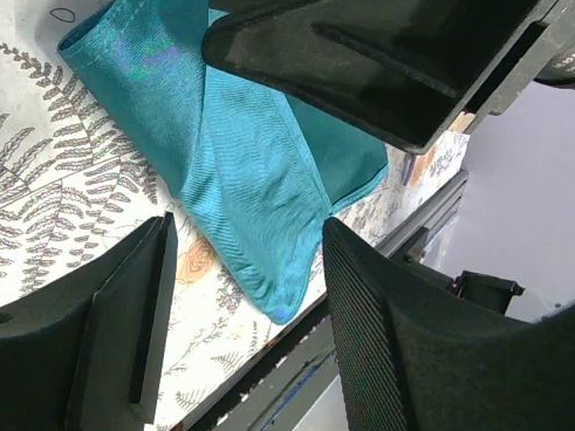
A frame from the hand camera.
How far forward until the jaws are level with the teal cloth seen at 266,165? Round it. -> 8 centimetres
